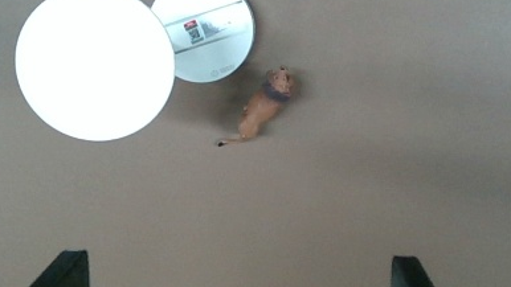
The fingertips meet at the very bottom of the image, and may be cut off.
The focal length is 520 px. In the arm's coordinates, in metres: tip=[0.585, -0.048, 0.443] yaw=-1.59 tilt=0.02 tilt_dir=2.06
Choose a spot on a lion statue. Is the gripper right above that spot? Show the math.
Lion statue: pixel (265, 103)
Where the gripper would land: (271, 112)
Offset right in the picture ≈ -0.006 m
Offset up in the picture ≈ 0.010 m
Picture right, in the arm's axes = (cos(yaw), sin(yaw)) = (cos(-1.59), sin(-1.59)) = (-0.019, -1.000)
Picture up, in the arm's axes = (-sin(yaw), cos(yaw)) = (1.000, -0.019)
Move = offset right × picture right + offset up × picture up = -0.006 × (-0.019, -1.000) + 0.010 × (1.000, -0.019) = (0.010, 0.006) m
Target = tip + move = (0.585, -0.048) + (0.010, 0.006) = (0.595, -0.042) m
Distance to move = √(0.010² + 0.006²) = 0.012 m
Lined up (within 0.02 m)? 0.012 < 0.02, so yes
